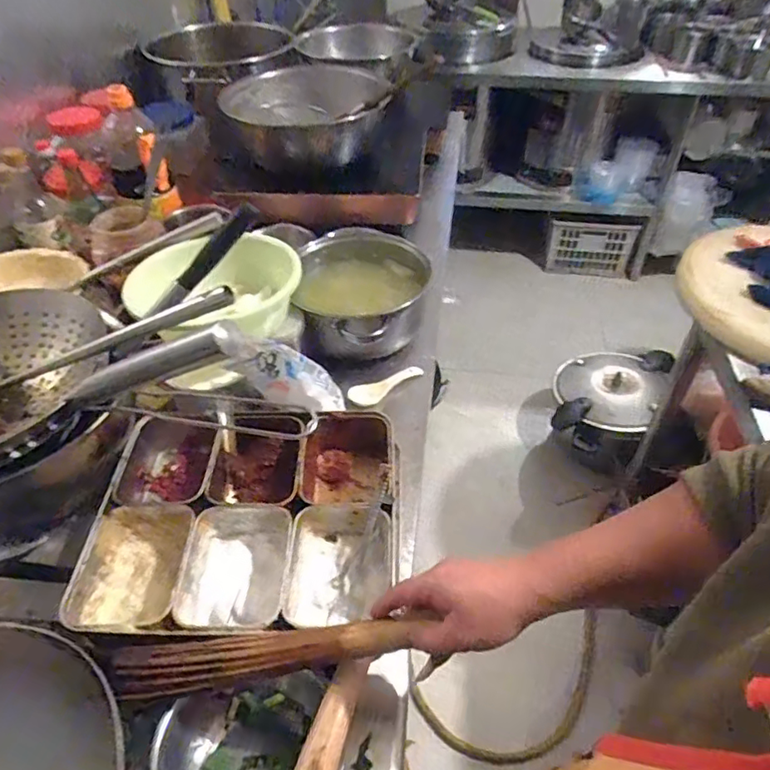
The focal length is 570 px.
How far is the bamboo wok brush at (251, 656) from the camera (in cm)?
50.5
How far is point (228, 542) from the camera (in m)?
0.626
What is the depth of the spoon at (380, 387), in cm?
84.9
